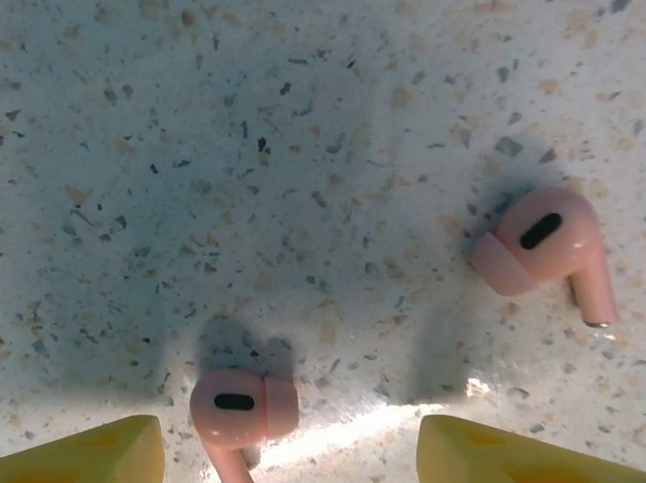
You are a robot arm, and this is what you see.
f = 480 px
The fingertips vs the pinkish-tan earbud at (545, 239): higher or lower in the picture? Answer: Lower.
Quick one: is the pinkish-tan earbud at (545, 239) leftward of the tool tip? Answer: No.
